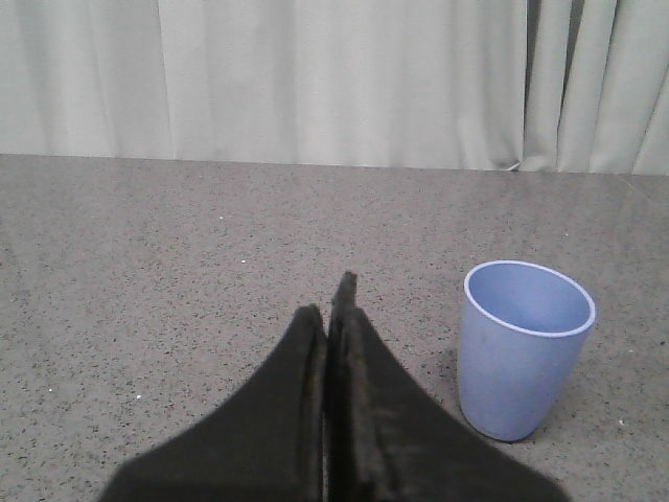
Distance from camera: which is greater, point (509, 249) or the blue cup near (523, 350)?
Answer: point (509, 249)
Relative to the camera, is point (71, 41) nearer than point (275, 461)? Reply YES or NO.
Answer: NO
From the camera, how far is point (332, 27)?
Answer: 71.0 cm
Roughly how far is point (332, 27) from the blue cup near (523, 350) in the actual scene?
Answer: 54.9 cm
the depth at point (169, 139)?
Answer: 76.6 cm
